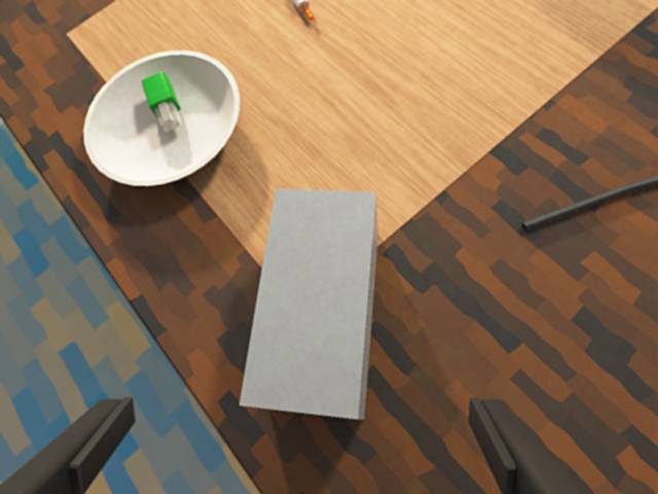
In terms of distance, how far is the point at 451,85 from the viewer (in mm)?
281

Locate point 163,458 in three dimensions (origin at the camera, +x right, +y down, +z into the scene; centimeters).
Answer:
(-32.2, 41.2, 86.8)

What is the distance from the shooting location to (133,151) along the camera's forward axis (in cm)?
28.8

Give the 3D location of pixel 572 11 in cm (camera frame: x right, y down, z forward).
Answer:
(15.8, -15.3, 29.0)

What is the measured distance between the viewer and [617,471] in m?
0.20

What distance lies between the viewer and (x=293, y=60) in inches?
11.99

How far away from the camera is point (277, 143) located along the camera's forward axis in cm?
28.2

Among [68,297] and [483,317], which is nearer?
[483,317]

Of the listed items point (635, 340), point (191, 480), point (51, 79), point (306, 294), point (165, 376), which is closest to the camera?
point (306, 294)

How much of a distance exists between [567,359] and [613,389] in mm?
23

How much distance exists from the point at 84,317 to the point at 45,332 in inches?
3.66

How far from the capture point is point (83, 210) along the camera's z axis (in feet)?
0.93

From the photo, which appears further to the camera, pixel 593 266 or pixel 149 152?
pixel 149 152

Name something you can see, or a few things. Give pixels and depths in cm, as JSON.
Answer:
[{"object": "bowl", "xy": [138, 132], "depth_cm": 29.4}, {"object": "block", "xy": [315, 305], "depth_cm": 19.2}, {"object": "plug", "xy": [162, 100], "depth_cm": 27.9}]

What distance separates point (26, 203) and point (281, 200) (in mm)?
1185

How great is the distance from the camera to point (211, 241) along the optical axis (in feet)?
0.86

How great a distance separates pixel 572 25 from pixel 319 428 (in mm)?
290

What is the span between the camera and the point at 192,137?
0.29 meters
